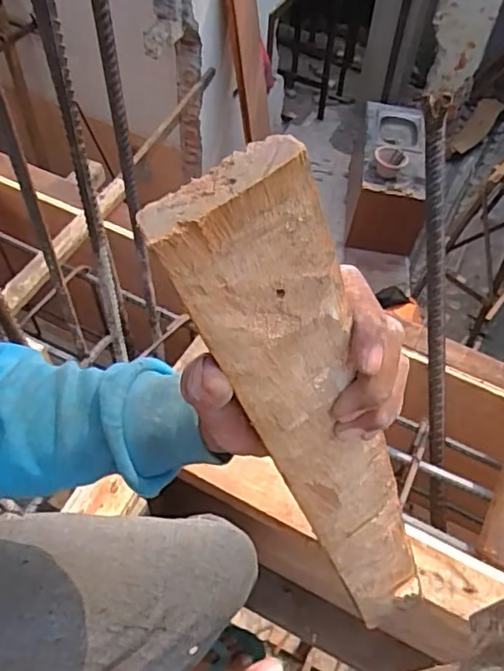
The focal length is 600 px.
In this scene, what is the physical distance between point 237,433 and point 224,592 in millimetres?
337

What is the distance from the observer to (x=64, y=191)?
0.906 m

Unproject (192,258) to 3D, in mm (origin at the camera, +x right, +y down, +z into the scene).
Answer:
(-19, -25, 192)

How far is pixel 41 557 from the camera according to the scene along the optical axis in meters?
0.528

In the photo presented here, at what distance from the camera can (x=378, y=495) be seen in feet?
1.240

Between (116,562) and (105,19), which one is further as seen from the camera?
(116,562)

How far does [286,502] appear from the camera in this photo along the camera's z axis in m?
0.647

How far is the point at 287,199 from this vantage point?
0.197 meters

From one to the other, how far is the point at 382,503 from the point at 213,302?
0.237 meters

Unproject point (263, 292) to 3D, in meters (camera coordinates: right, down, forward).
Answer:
(0.004, -0.016, 0.218)

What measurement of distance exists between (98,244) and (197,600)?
350 millimetres

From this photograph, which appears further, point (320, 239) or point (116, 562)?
point (116, 562)

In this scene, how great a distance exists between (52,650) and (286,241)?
448 mm

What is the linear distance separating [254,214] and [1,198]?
34.46 inches

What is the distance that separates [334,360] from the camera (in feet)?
0.866

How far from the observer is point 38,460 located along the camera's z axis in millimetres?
375

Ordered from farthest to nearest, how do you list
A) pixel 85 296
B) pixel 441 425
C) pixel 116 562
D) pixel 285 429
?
pixel 85 296
pixel 441 425
pixel 116 562
pixel 285 429

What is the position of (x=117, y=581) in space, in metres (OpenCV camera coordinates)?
(-0.116, 0.211, 0.534)

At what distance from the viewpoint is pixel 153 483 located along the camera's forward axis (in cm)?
37.7

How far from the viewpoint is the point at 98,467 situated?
37.4 centimetres

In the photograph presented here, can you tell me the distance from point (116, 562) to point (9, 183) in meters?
0.644

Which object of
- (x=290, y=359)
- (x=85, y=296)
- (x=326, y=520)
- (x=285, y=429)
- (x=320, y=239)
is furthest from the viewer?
(x=85, y=296)

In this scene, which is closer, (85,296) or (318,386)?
(318,386)
